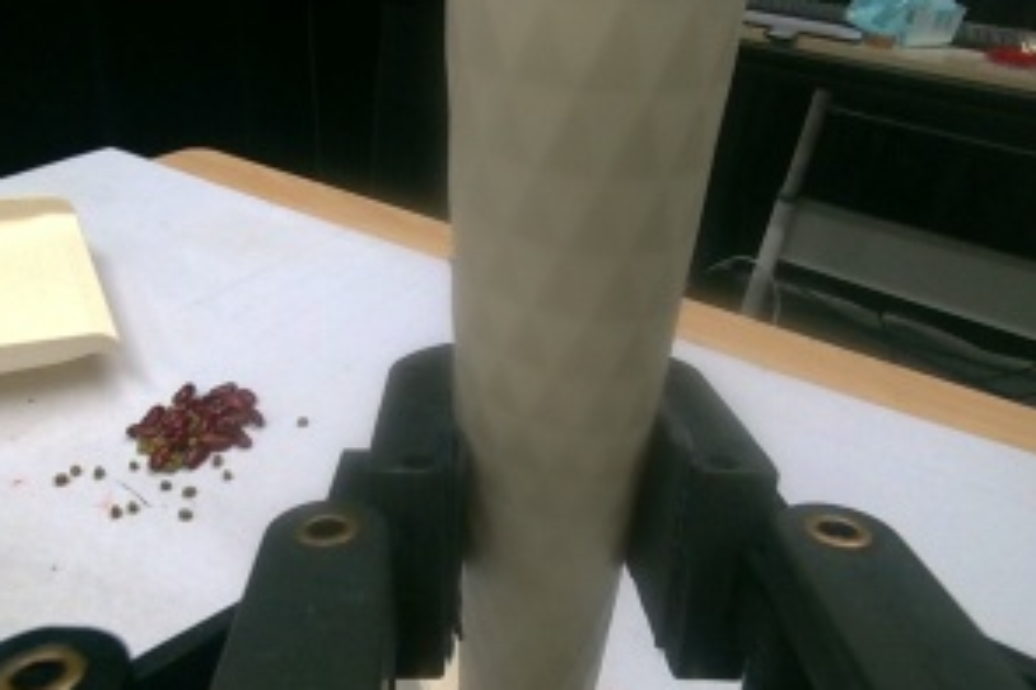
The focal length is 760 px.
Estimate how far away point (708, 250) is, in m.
1.834
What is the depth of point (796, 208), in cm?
160.1
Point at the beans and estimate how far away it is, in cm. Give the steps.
Location: (194, 425)
Opposite edges: (139, 446), (256, 399)
Size in the image = √((256 − 139)² + (446 − 399)²) = 126 px
Physical size ≈ 6.0 cm
Distance = focal length × physical size / size in the image = 760 × 6.0 / 126 = 36.2 cm
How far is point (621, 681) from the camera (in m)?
0.281
